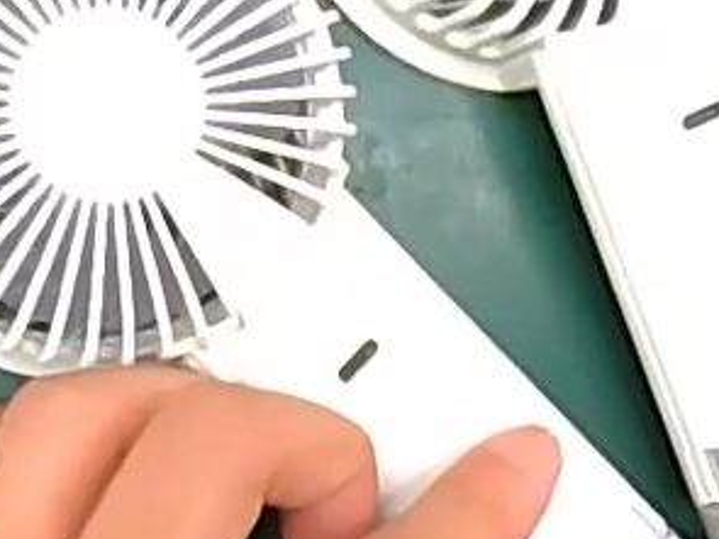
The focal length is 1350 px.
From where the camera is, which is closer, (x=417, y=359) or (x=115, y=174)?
(x=115, y=174)

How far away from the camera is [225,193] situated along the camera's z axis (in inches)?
8.23

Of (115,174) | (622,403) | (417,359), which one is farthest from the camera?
(622,403)

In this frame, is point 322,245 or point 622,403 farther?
point 622,403

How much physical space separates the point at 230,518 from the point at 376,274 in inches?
2.14

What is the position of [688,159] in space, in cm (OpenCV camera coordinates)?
(5.6, -1.9, 23.5)

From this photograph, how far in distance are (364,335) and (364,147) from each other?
4.5cm

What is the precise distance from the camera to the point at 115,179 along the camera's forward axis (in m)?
0.20

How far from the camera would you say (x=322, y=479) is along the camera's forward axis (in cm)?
20.4

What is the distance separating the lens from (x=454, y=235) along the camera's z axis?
10.09 inches

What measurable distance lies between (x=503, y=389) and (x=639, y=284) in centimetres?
3.2

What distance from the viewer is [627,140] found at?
0.23m

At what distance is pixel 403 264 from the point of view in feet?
0.75

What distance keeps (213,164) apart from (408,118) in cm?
5.7

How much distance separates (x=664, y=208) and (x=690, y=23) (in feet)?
0.10

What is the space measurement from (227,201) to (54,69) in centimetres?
3.3

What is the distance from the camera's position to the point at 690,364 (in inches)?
9.54

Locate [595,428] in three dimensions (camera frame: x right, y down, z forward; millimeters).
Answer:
(45, 31, 262)

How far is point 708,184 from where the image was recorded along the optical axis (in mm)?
237

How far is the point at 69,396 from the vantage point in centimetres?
19.5

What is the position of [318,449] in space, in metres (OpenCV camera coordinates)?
(-0.006, 0.027, 0.202)

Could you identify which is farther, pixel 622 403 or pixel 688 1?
pixel 622 403

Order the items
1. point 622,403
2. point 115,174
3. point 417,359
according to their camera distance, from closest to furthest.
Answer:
point 115,174 < point 417,359 < point 622,403
